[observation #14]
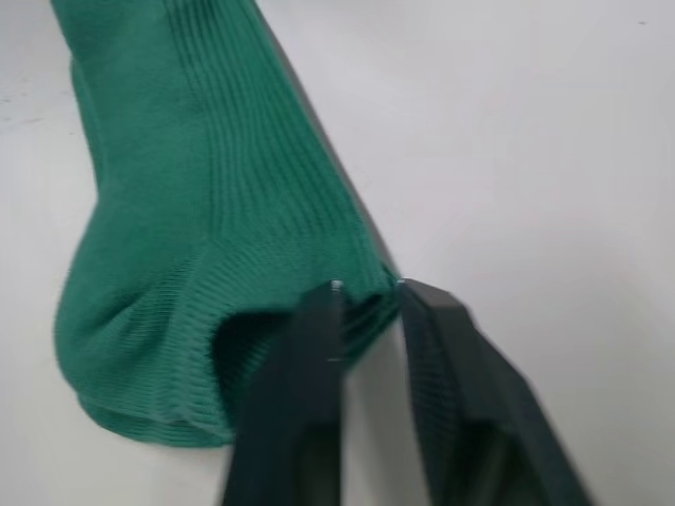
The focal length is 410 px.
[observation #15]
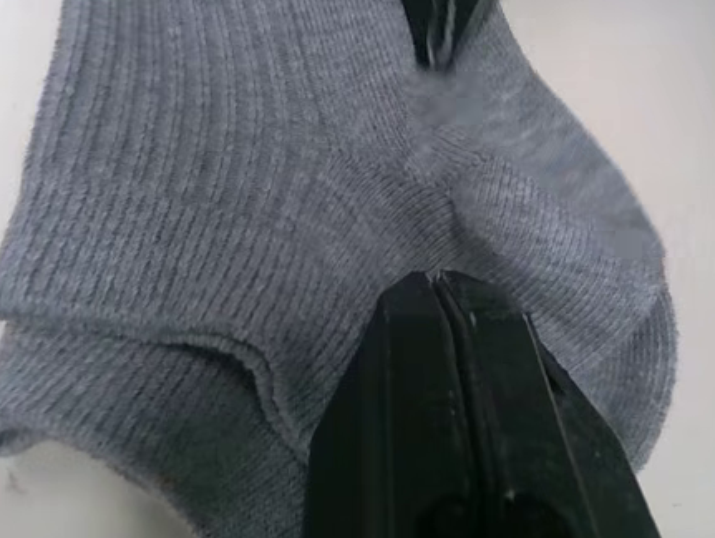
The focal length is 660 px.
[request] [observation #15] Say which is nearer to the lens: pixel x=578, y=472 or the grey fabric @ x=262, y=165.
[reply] pixel x=578, y=472
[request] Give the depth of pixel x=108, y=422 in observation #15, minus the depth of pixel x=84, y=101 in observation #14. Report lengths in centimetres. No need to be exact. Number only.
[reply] -8
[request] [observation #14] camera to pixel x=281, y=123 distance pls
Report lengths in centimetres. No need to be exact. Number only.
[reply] 14
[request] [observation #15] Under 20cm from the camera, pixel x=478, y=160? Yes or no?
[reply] yes
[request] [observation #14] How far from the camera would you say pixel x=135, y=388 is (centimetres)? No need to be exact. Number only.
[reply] 11
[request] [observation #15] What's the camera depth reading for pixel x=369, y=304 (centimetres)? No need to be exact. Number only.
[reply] 9
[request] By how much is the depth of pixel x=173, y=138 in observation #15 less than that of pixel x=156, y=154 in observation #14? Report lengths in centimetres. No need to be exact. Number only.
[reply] 4
